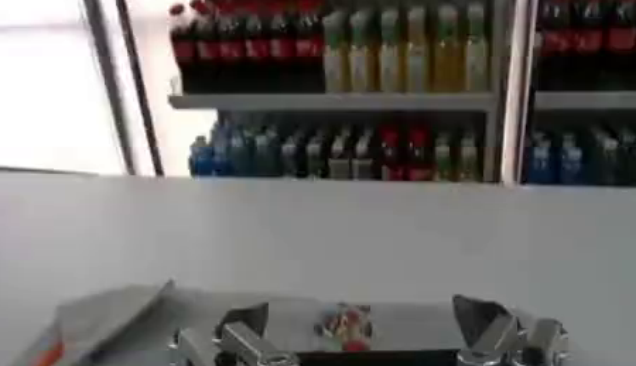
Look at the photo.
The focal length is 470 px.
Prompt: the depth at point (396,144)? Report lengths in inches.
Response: It's about 49.5 inches away.

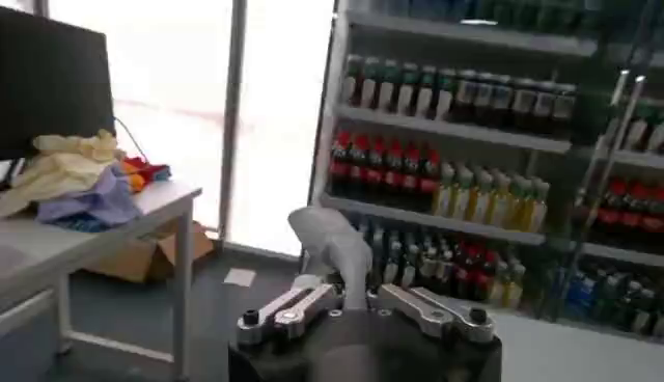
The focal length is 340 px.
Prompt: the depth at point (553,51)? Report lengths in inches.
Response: It's about 47.9 inches away.

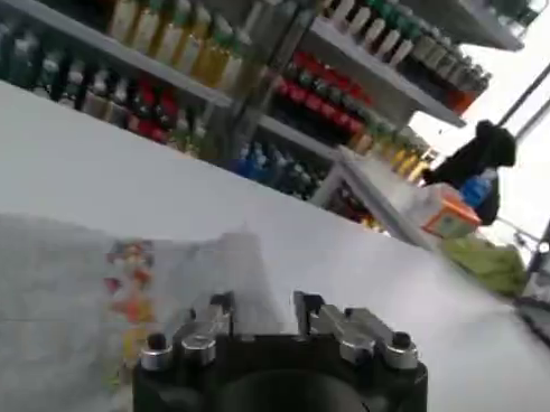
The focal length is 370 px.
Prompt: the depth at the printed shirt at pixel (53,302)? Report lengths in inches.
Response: It's about 9.0 inches away.

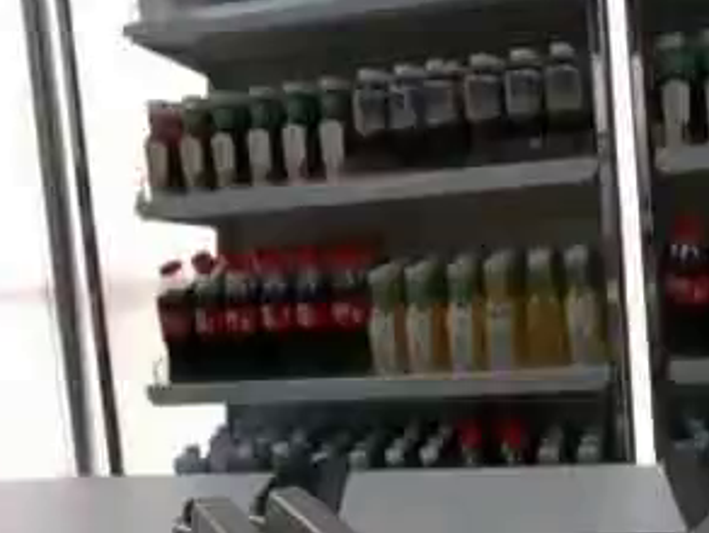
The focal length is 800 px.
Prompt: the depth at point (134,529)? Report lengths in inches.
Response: It's about 24.5 inches away.

